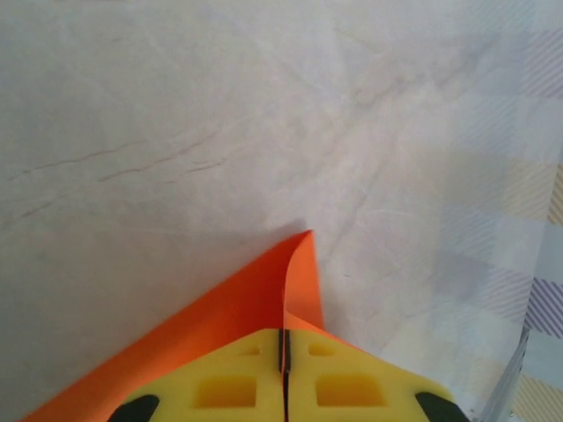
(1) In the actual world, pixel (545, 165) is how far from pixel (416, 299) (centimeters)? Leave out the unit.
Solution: 30.6
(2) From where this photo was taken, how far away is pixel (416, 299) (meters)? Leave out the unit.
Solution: 0.214
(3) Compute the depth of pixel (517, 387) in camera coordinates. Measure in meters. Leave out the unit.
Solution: 0.642
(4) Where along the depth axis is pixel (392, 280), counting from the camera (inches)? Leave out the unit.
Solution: 7.2
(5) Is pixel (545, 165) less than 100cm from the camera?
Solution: Yes.
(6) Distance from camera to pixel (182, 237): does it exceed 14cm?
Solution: No.
